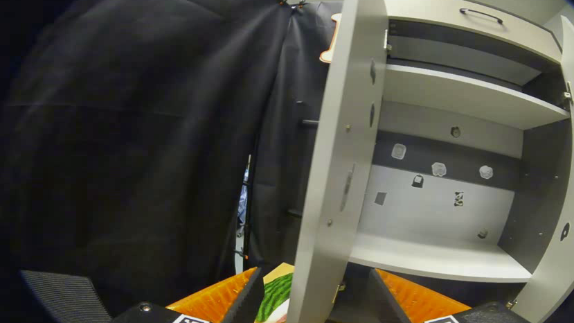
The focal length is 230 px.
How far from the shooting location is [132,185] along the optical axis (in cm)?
44.0

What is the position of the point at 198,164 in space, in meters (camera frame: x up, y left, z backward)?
(-0.007, 0.255, -0.600)

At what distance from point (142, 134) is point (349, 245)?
20.64 inches

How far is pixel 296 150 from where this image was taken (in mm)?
823

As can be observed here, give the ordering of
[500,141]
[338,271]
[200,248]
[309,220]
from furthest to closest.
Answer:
[200,248]
[500,141]
[338,271]
[309,220]

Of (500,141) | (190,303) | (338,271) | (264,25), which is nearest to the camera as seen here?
(190,303)

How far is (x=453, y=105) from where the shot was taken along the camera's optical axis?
0.45 meters

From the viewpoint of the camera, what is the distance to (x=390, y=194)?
0.59 m

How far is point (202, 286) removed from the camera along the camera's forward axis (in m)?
0.63

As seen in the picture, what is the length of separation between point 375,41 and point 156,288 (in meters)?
0.81

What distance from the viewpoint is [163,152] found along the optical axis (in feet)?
1.65

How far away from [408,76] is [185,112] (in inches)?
21.34

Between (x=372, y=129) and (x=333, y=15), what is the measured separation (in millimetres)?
821

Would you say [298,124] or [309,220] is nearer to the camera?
[309,220]

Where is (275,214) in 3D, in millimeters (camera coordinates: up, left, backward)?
(-228, 48, -822)

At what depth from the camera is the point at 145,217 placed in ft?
1.53

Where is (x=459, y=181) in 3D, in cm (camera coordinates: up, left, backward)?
(-5.6, -48.4, -48.6)

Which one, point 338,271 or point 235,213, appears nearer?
point 338,271

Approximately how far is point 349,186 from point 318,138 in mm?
94

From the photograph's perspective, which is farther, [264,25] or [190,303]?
[264,25]

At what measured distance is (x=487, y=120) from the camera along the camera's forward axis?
0.44 meters

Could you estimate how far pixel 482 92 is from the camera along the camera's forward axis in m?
0.30

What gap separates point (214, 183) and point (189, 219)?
14.9 cm
